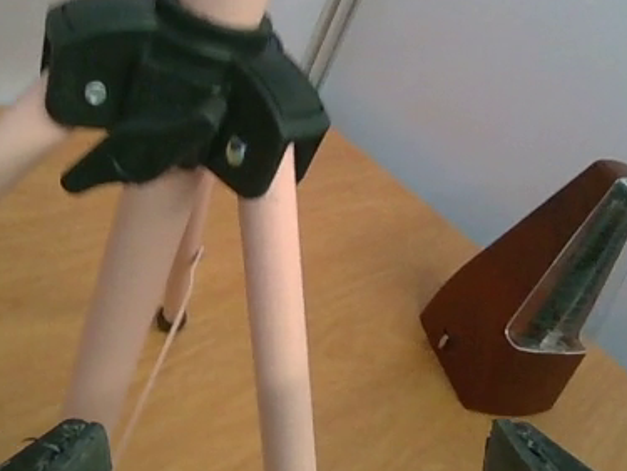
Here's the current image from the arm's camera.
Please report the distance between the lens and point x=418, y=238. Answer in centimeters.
67.8cm from the camera.

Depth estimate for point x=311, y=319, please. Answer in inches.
20.3in.

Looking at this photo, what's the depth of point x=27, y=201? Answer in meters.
Somewhere near 0.491m.

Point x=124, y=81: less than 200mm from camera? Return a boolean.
true

